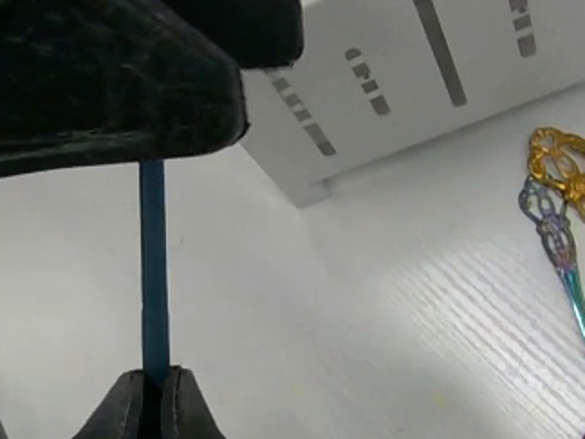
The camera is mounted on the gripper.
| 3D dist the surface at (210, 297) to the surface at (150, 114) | 0.299m. |
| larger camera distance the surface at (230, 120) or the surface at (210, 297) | The surface at (210, 297). |
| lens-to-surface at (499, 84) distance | 0.332m. |
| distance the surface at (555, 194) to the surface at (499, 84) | 0.056m. |
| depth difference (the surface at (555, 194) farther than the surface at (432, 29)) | 0.046m. |
